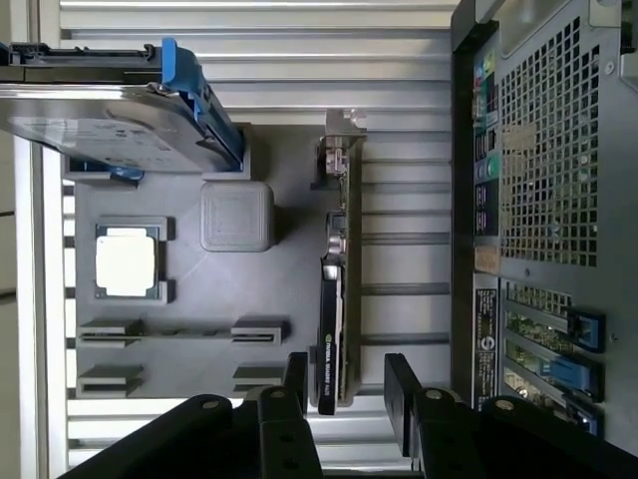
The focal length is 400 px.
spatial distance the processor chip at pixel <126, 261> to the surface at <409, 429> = 23.7 centimeters
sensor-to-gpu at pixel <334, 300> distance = 22.6 centimeters
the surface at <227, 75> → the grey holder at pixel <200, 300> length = 17.4 centimeters
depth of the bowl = not found
